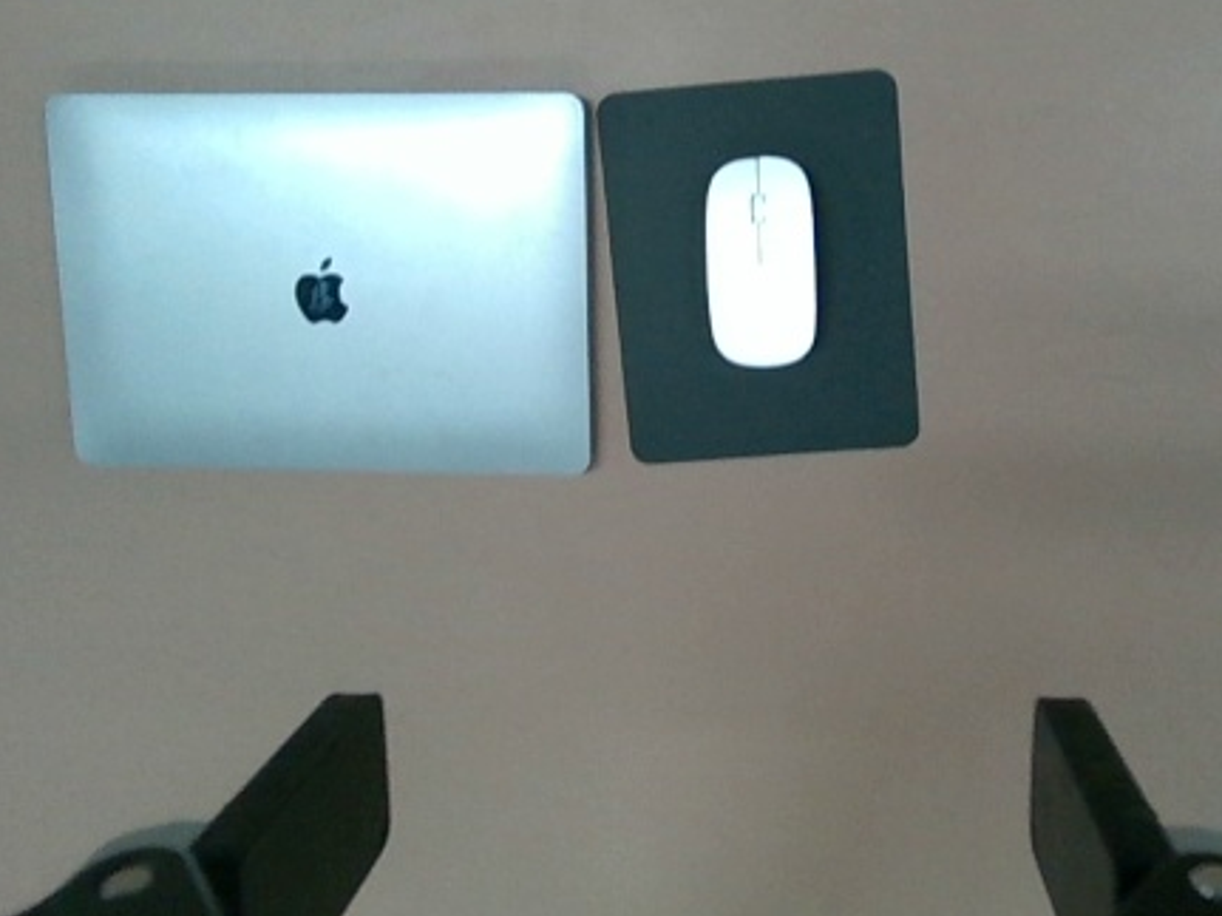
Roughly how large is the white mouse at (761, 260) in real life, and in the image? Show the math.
Actual size ≈ 11.4 cm
Endpoints: (761, 157), (761, 367)
Apparent size = 367 − 157 = 210 px
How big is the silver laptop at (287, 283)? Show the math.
Actual size ≈ 30.6 cm
Endpoints: (60, 283), (585, 283)
Apparent size = 585 − 60 = 525 px
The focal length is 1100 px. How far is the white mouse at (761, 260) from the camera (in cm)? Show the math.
Distance from the camera = focal length × actual size / apparent size = 1100 × 11.4 / 210 = 59.7 cm
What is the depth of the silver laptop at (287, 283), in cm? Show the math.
Distance from the camera = focal length × actual size / apparent size = 1100 × 30.6 / 525 = 64.1 cm
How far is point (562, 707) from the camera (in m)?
0.65
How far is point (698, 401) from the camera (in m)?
0.62
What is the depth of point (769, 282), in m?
0.60
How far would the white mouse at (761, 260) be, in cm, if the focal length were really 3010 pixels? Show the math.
Distance from the camera = focal length × actual size / apparent size = 3010 × 11.4 / 210 = 163.4 cm
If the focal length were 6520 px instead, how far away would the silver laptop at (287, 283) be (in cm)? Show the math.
Distance from the camera = focal length × actual size / apparent size = 6520 × 30.6 / 525 = 380.0 cm
